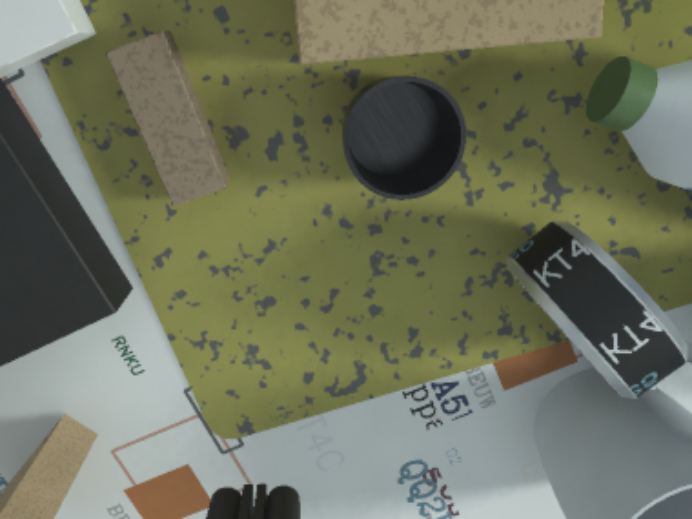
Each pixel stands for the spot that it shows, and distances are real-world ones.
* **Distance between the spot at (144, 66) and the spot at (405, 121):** 12.5 centimetres
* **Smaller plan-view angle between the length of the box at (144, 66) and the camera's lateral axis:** 72°
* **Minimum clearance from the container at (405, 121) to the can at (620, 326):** 5.0 centimetres
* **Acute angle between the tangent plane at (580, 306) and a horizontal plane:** 38°
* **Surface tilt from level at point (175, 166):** 0°
